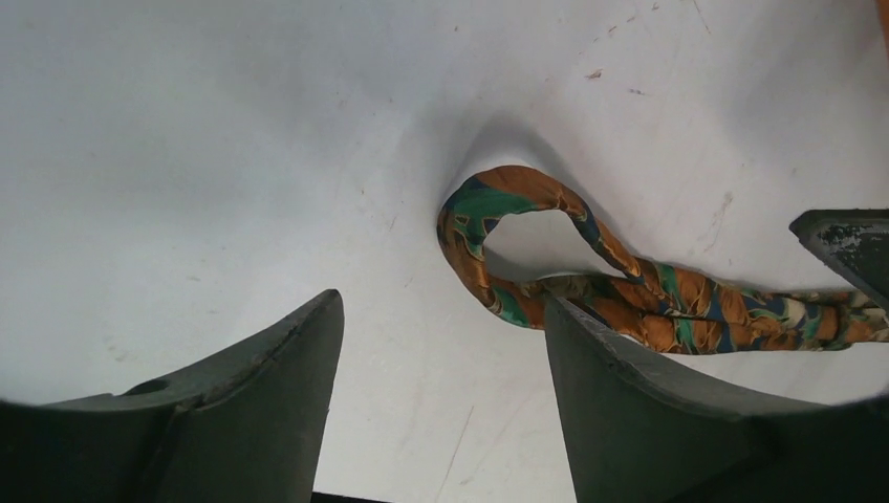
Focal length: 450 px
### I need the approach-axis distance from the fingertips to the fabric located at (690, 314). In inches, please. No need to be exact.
The fabric located at (690, 314): 3 inches.

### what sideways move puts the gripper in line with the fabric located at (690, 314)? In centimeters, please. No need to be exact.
Should be 16 centimeters to the right.

